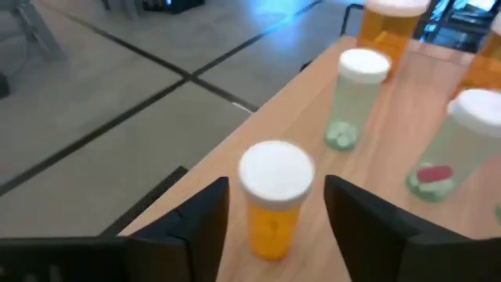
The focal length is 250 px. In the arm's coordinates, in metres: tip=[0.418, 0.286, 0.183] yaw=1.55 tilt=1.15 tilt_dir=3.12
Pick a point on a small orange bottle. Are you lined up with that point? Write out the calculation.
Small orange bottle: at (275, 167)
Spot straight below the gripper: (276, 187)
Offset right in the picture ~ -0.002 m
Offset up in the picture ~ -0.008 m, ignoring height (the point only appears above the landing spot because of the viewpoint)
Picture right, in the arm's axes = (cos(yaw), sin(yaw)) = (cos(1.55), sin(1.55)) = (0.021, 1.000)
Picture up, in the arm's axes = (-sin(yaw), cos(yaw)) = (-1.000, 0.021)
Move = offset right * picture right + offset up * picture up = -0.002 * (0.021, 1.000) + (-0.008) * (-1.000, 0.021) = (0.008, -0.002) m
Goal = tip + move = (0.418, 0.286) + (0.008, -0.002) = (0.426, 0.284) m
Length of the move = sqrt(0.008**2 + (-0.002)**2) = 0.008 m
Lined up (within 0.02 m)? 0.008 < 0.02, so yes
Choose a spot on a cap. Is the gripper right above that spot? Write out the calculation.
Cap: at (473, 110)
Spot straight below the gripper: (276, 187)
Offset right in the picture ~ 0.086 m
Offset up in the picture ~ 0.023 m
Picture right, in the arm's axes = (cos(yaw), sin(yaw)) = (cos(1.55), sin(1.55)) = (0.021, 1.000)
Picture up, in the arm's axes = (-sin(yaw), cos(yaw)) = (-1.000, 0.021)
Move = offset right * picture right + offset up * picture up = 0.086 * (0.021, 1.000) + 0.023 * (-1.000, 0.021) = (-0.021, 0.086) m
Goal = tip + move = (0.418, 0.286) + (-0.021, 0.086) = (0.397, 0.372) m
Length of the move = sqrt((-0.021)**2 + 0.086**2) = 0.089 m
Lined up (within 0.02 m)? 0.089 >= 0.02, so no
